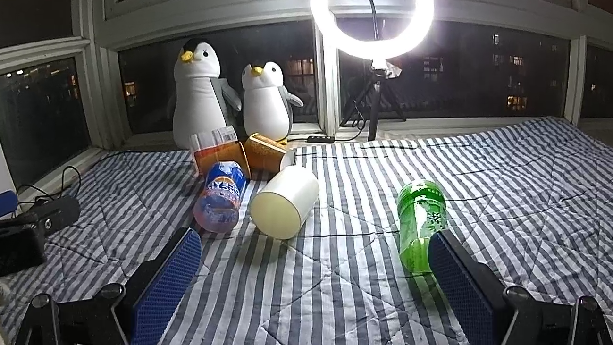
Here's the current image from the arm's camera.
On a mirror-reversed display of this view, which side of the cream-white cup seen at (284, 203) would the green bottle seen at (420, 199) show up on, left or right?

left

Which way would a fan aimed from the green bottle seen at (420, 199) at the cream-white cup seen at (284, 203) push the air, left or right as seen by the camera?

left

